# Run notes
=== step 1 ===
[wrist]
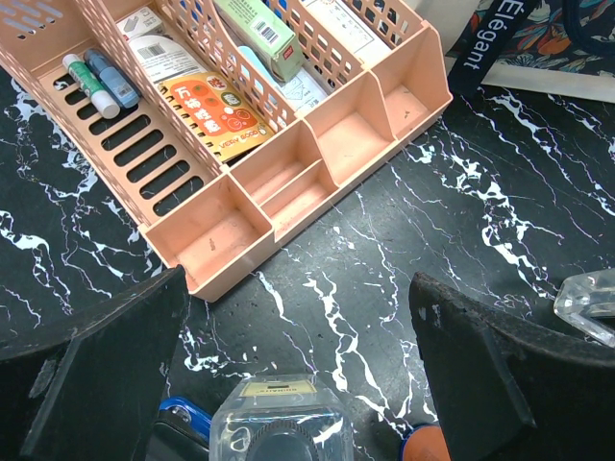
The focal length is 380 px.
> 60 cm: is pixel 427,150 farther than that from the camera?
No
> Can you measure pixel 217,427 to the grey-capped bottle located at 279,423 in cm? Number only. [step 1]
3.3
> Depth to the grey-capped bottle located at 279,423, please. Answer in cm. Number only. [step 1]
18.4
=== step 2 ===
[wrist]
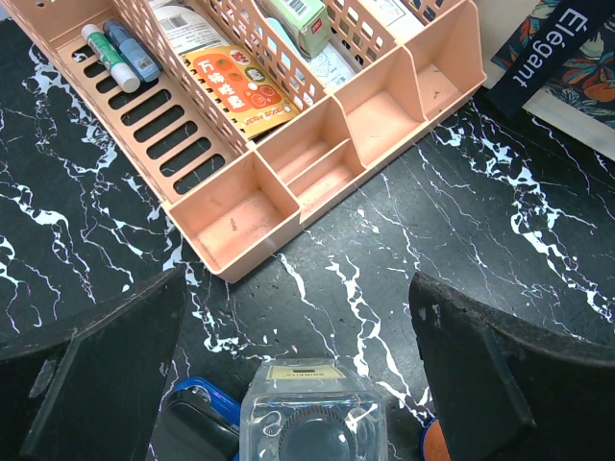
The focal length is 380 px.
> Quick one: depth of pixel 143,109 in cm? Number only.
39.4
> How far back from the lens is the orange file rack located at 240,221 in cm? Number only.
36.7
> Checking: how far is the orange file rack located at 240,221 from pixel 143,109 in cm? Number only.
16.2
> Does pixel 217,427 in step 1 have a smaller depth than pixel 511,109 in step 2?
Yes
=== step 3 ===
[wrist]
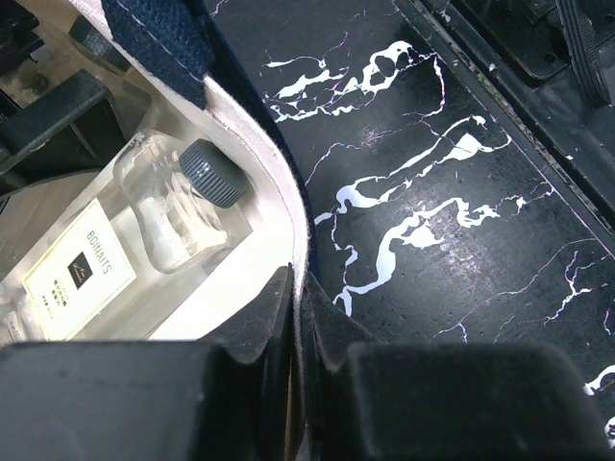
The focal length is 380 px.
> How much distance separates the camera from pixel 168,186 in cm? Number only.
20.0
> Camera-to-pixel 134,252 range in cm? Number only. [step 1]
37.4
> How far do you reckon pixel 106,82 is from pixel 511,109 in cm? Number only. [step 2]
43.1
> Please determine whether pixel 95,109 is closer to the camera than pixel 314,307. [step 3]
No
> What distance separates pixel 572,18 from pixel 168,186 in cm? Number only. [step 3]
25.2
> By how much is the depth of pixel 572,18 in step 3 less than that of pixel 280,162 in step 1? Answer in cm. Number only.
14.6
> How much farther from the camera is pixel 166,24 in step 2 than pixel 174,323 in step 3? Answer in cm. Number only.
16.1
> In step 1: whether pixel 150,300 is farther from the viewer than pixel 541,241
No
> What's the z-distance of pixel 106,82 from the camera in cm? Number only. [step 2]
39.8
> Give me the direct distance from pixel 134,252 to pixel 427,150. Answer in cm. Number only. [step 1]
33.0
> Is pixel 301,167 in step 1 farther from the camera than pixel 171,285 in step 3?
Yes
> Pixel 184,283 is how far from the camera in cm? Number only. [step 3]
21.7
